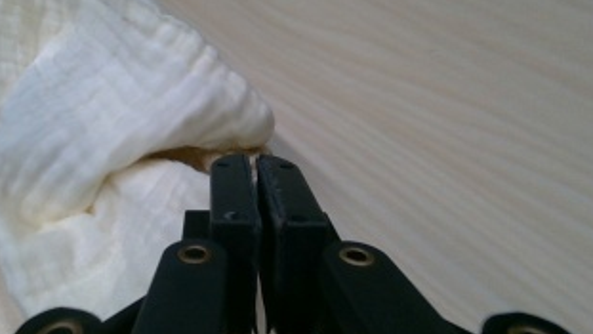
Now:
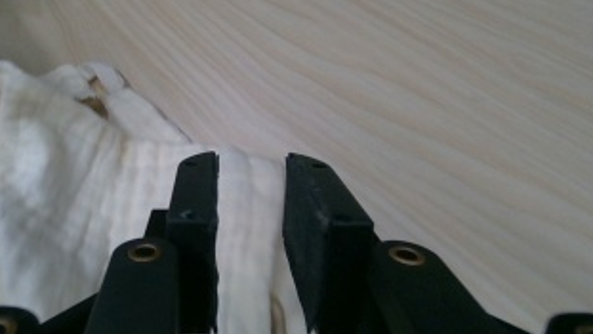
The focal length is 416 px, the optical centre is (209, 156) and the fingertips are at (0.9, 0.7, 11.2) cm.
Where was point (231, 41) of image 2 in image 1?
[234, 11]
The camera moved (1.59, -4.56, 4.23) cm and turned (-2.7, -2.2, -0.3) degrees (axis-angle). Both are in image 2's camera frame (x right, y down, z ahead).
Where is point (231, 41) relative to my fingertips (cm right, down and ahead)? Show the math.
Match in image 1: (234, 11)
Lens distortion: small
Corrected for the turn = (234, 11) rotated by (2.7, 2.2, 0.3) degrees = (251, -12)
Parallax in y = -12 - 41 = -53 px
Pixels from centre = -12 - 156 = -168 px
Depth = (focal length × move down - pixels from centre × move ahead) / parallax = (416 × (-4.56) - (-168) × 4.23) / (-53) = (-1896.96 - (-710.64)) / (-53) = -1186.32 / (-53) = 22.4 cm
Right of the camera = (x - centre x) × depth / focal length = (231 - 209) × 22.4 / 416 = 1.2 cm
Down from the camera = (y - centre y) × depth / focal length = (41 - 156) × 22.4 / 416 = -6.2 cm
From the fingertips = (right, down, depth) - fingertips = (1.2, -6.2, 22.4) - (0.9, 0.7, 11.2) = (0.3, -6.9, 11.2) cm
Would closing now pinch that exact spot? no
